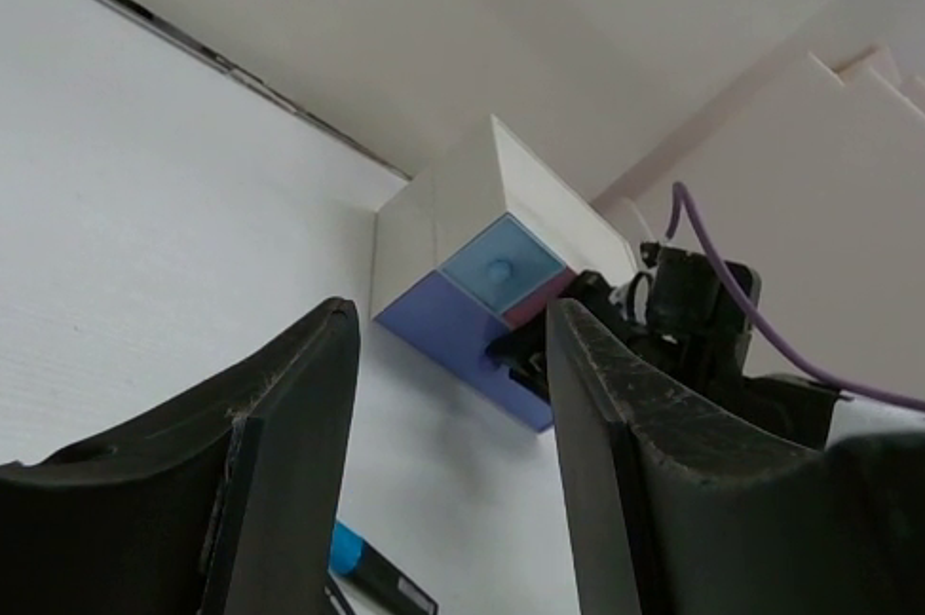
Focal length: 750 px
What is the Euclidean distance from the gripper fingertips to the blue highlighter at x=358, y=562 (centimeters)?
35.0

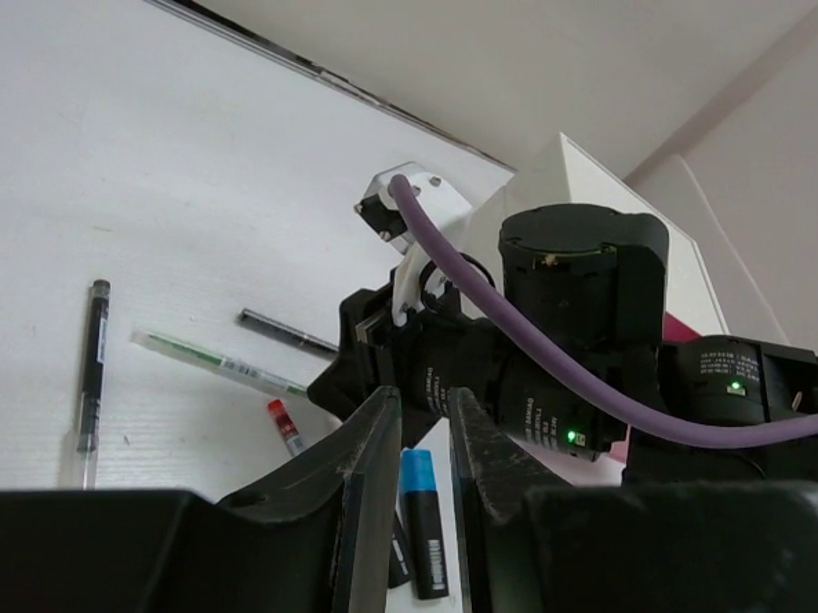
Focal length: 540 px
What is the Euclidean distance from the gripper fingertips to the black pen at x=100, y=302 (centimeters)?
26.7

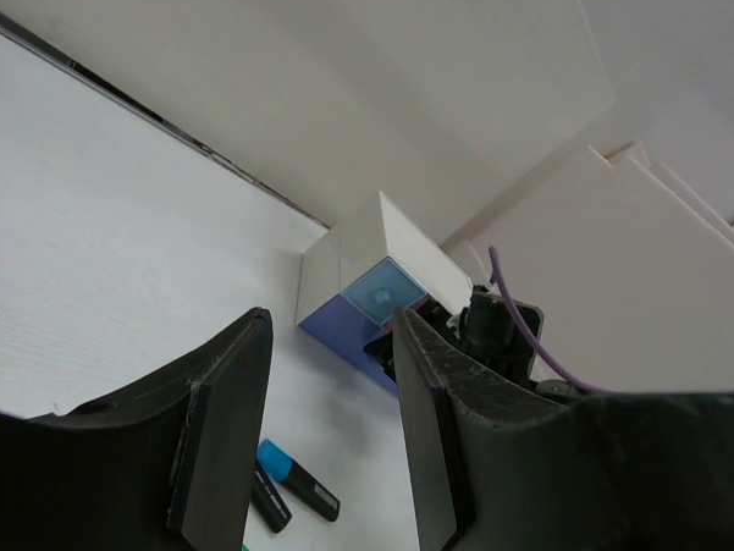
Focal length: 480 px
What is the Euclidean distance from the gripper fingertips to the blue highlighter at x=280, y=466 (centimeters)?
33.8

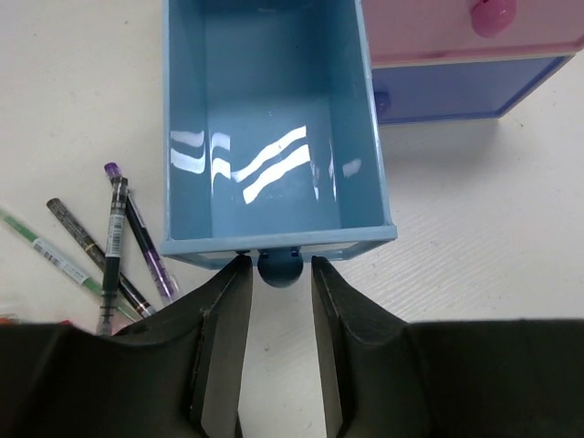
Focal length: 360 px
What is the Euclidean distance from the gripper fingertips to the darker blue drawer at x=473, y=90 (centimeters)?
20.2

